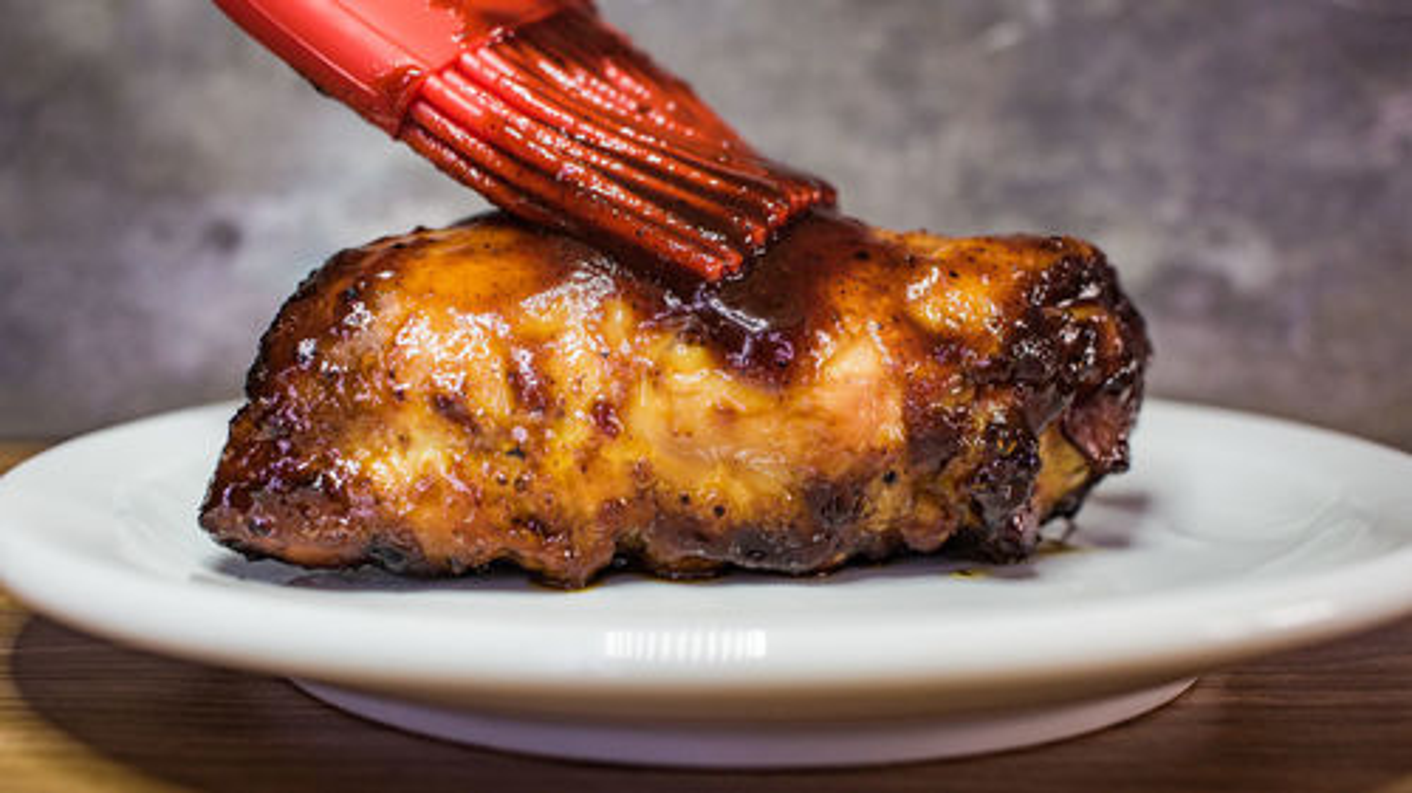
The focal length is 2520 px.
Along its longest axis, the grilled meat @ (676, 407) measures 13.5 cm.
